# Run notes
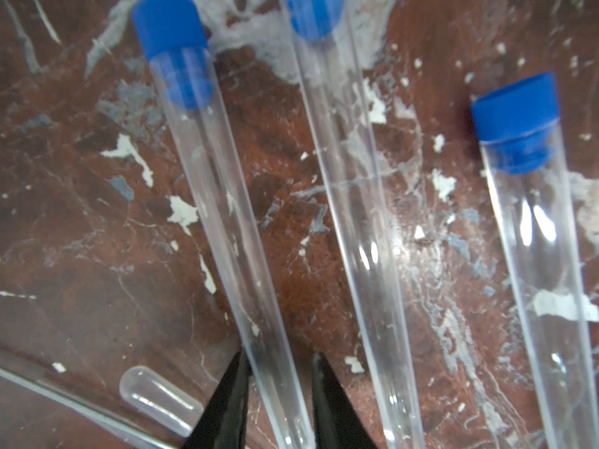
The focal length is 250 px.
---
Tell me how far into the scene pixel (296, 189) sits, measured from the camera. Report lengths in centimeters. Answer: 7.9
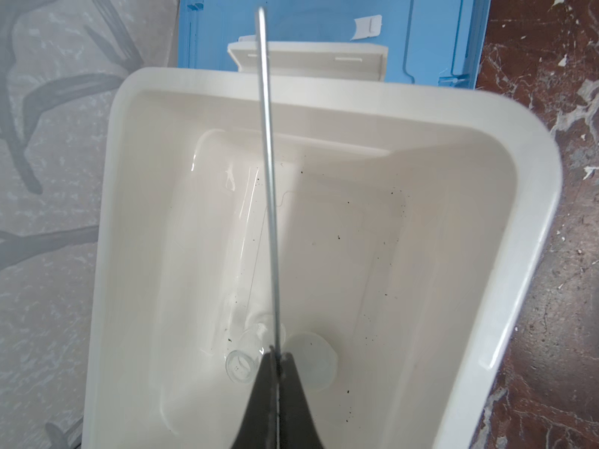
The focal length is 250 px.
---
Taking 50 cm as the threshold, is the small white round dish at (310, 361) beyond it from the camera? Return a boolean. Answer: False
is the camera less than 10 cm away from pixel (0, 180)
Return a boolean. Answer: False
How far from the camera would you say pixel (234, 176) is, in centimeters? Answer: 29.0
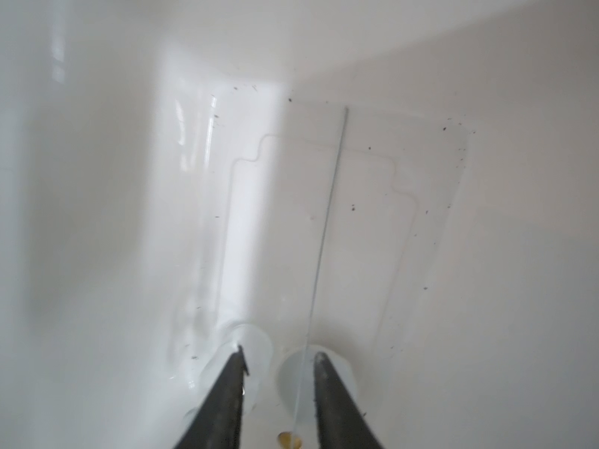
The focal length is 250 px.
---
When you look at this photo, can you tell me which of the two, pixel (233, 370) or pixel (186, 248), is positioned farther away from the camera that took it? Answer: pixel (186, 248)
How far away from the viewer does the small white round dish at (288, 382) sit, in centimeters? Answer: 22.8
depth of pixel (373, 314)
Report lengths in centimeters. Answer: 20.0
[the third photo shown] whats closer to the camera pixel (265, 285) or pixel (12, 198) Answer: pixel (12, 198)
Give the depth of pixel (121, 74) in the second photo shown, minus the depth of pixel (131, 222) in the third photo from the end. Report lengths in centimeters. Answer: 23.8
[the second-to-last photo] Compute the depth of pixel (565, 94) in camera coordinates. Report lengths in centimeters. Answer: 23.2
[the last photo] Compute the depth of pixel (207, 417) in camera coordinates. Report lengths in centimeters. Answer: 6.3
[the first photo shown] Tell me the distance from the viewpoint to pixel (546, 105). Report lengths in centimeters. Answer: 6.3
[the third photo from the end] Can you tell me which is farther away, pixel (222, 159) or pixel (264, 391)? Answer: pixel (264, 391)
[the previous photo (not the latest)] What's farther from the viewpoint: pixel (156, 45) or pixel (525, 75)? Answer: pixel (156, 45)
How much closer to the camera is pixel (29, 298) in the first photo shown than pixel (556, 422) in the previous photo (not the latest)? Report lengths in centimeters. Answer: 16.5
